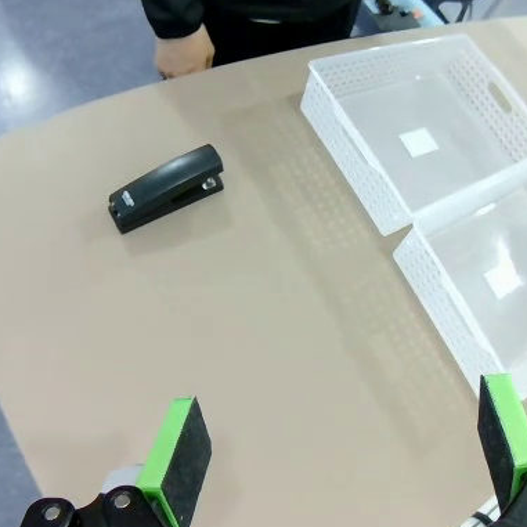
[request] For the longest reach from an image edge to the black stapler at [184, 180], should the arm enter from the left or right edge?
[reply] Right.
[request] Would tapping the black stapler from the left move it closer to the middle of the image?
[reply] Yes.
